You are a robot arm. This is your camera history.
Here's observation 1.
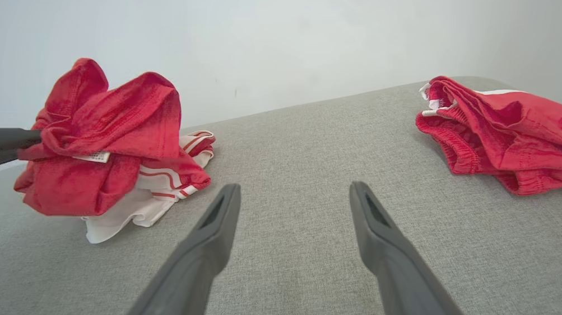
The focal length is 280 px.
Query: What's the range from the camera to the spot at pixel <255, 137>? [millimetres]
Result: 378
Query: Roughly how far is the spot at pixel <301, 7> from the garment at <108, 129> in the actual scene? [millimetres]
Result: 449
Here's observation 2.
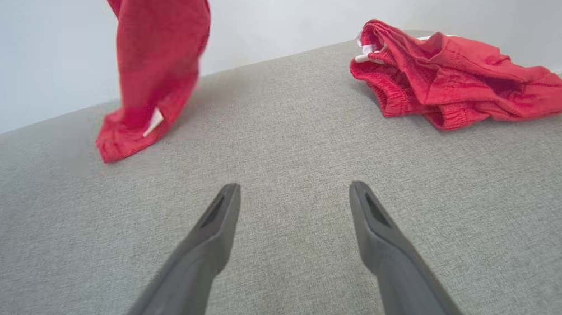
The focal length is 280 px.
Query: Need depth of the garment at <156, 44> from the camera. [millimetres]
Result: 254
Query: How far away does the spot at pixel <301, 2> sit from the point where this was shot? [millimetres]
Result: 568
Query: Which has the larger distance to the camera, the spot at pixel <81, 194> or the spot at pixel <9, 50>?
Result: spot at pixel <9, 50>
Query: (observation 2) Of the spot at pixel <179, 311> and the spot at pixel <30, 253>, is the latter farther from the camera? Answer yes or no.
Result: yes
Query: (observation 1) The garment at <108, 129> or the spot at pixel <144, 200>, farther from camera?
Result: spot at pixel <144, 200>
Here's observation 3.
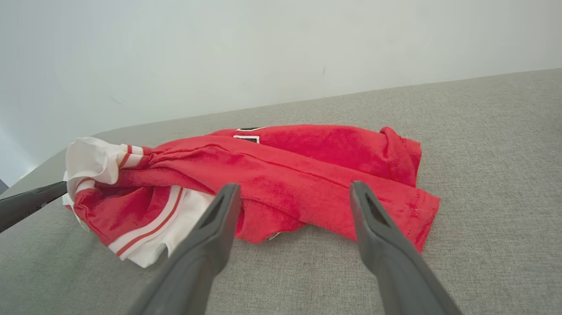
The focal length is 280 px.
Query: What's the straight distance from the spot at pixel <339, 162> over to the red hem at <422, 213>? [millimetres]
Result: 74
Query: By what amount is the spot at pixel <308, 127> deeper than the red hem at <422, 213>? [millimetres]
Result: 58
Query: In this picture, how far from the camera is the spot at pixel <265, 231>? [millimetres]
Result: 193
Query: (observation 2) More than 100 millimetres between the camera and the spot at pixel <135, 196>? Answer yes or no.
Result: yes
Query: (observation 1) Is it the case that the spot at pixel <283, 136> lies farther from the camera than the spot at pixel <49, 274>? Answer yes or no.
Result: yes
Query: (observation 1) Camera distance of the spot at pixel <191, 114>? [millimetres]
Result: 670
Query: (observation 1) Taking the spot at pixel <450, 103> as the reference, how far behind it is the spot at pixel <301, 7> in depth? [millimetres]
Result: 279
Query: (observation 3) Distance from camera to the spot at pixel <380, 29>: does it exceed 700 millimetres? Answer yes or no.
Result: no
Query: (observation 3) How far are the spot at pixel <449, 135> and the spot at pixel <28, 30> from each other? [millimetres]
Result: 975
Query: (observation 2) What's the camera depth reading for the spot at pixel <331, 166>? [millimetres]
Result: 215
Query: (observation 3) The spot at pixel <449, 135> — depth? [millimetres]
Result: 263
